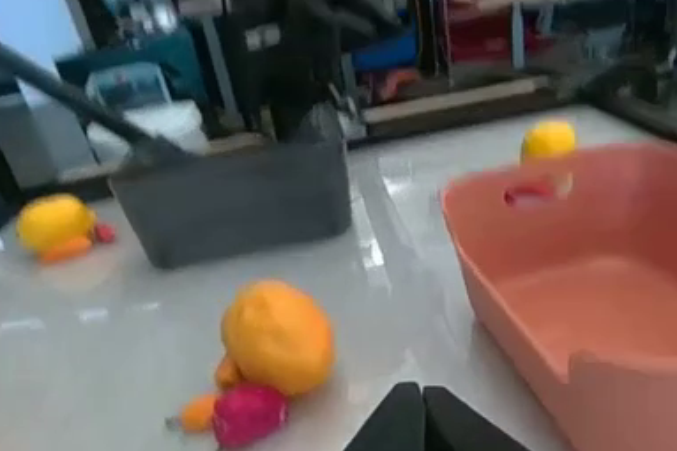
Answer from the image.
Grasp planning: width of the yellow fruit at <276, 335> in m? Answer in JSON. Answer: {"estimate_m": 0.069}
